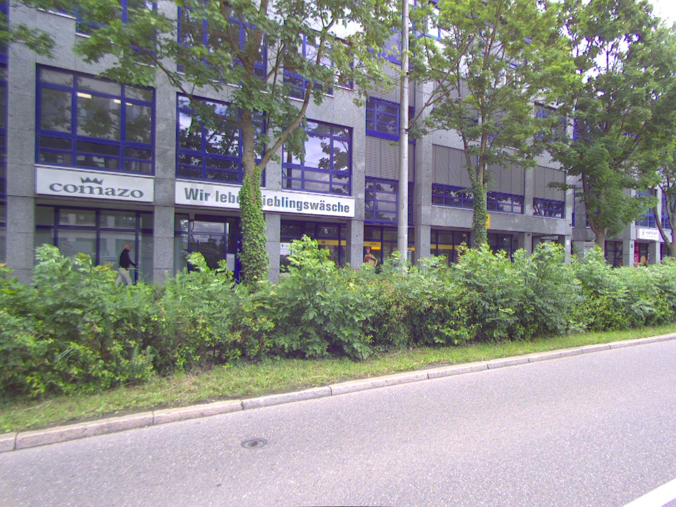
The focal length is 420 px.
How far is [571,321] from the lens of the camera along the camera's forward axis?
28.4 feet

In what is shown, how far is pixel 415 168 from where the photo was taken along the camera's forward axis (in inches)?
768

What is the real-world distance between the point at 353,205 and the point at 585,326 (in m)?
10.2

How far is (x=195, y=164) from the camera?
14.4m

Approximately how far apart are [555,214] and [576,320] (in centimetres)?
1944

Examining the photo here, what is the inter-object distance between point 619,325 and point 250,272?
8.81 metres

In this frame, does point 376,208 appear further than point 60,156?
Yes

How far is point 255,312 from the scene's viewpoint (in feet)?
18.5

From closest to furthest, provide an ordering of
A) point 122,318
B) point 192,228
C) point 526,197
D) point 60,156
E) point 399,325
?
point 122,318 < point 399,325 < point 60,156 < point 192,228 < point 526,197

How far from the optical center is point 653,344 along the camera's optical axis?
7931mm

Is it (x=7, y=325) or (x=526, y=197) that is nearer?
(x=7, y=325)

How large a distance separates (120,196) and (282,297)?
9.65 meters

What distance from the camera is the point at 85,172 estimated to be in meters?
12.6

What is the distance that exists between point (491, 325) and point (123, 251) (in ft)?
45.2

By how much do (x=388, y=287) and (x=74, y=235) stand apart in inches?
531

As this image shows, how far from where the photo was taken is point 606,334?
8397 millimetres

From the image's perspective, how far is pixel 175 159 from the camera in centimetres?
1413

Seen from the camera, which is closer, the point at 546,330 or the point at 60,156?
the point at 546,330

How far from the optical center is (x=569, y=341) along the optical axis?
760 cm

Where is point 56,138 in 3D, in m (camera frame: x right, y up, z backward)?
(-8.28, 3.26, -12.50)

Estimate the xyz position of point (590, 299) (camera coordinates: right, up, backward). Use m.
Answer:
(5.42, -0.95, -8.77)

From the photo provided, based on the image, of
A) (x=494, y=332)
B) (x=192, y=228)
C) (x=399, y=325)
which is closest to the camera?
(x=399, y=325)

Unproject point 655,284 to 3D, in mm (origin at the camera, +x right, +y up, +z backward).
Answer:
(7855, -744, -10088)
